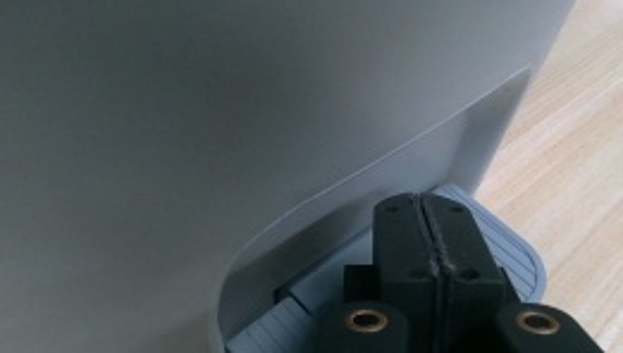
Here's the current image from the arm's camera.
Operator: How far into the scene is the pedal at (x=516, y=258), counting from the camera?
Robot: 101mm.
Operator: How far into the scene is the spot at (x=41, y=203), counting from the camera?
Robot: 52mm.
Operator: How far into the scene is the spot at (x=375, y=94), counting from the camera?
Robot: 68mm.
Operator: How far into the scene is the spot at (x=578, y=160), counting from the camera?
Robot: 180mm.
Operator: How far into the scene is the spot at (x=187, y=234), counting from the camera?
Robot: 65mm.
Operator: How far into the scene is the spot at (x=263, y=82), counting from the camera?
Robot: 55mm.
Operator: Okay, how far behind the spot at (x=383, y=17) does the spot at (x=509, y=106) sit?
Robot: 52mm.
